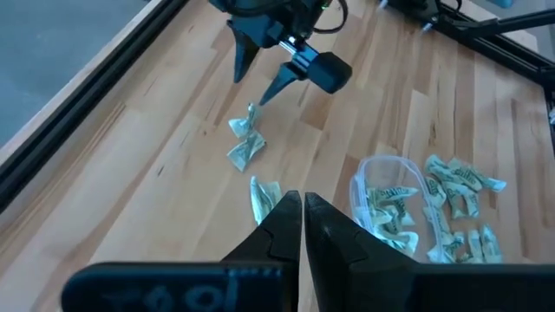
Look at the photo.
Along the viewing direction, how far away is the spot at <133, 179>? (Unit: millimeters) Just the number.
319
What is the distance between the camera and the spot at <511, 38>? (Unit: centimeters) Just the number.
64
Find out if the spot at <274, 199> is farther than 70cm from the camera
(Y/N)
N
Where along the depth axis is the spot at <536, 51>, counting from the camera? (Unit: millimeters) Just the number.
671
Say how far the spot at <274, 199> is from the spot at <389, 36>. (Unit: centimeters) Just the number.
43
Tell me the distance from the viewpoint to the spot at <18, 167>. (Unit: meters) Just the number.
0.28
